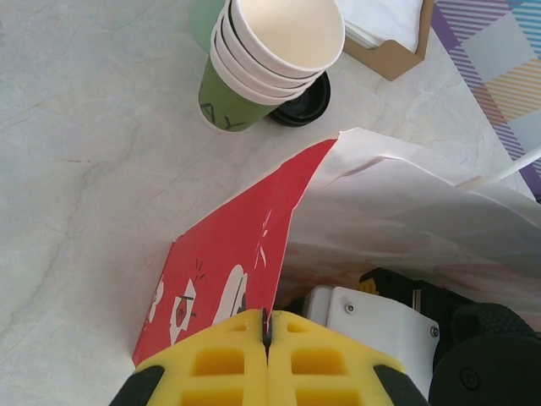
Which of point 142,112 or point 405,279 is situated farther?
point 142,112

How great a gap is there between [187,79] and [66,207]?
0.178 m

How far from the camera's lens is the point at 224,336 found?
0.245 ft

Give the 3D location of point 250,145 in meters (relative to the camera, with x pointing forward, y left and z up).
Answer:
(0.375, 0.017, 0.066)

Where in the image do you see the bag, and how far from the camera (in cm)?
(245, 254), 11.9 cm

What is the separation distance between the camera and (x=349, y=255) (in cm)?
21.9

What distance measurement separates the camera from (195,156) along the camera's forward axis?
13.59 inches

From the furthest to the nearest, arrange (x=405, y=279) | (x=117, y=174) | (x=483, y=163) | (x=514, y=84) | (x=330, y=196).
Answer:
(x=514, y=84), (x=483, y=163), (x=117, y=174), (x=405, y=279), (x=330, y=196)

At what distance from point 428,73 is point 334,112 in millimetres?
225

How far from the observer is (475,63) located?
24.35 inches

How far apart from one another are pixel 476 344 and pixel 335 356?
64mm

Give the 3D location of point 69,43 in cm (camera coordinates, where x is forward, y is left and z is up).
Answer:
(31.2, 18.6, 15.3)

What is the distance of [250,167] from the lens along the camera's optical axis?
1.214ft

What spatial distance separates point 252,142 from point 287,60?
0.160 meters

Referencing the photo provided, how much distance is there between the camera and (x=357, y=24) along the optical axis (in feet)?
1.400

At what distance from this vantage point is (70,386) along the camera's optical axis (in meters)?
0.266

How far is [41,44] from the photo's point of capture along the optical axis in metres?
0.302

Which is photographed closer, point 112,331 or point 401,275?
point 401,275
